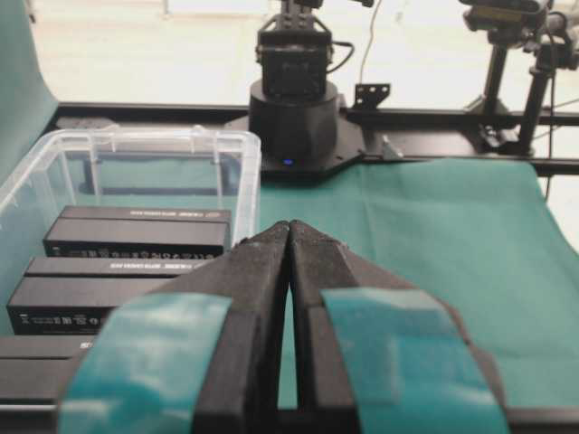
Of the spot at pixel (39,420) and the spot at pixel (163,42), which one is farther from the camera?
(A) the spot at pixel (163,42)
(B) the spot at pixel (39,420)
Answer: (A)
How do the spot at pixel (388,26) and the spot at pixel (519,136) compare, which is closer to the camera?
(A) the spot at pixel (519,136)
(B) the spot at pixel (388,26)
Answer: (A)
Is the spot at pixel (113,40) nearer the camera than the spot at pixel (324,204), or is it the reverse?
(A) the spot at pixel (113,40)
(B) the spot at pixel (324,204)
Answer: (B)
